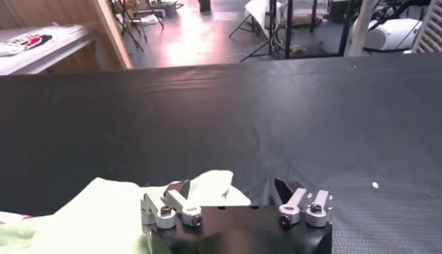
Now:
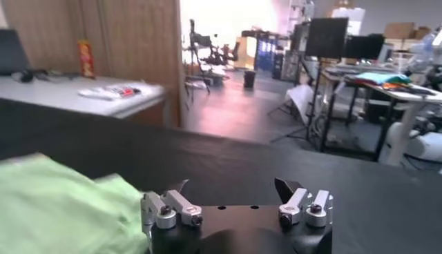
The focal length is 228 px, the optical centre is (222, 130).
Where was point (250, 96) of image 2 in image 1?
[209, 21]
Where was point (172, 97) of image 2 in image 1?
[101, 37]
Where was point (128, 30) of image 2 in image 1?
out of view
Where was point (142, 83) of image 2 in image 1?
[55, 27]
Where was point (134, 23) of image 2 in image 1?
out of view
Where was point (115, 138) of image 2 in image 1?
[10, 98]
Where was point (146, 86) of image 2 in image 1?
[61, 30]
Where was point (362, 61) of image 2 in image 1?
out of view
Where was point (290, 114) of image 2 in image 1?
[252, 31]
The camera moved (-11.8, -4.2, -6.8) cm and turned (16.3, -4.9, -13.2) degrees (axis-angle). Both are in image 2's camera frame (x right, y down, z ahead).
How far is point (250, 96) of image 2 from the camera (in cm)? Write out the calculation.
In image 1: (209, 21)
Lens distortion: small
With the camera's turn undone = (209, 21) rotated by (-16.3, 4.9, 13.2) degrees = (245, 94)
Disparity in x = 245 - 250 = -5 px, too small to triangulate
Estimated depth ≈ 440.7 cm
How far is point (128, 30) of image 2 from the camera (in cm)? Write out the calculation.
In image 1: out of view, so can't triangulate
Estimated depth ≈ 142.3 cm
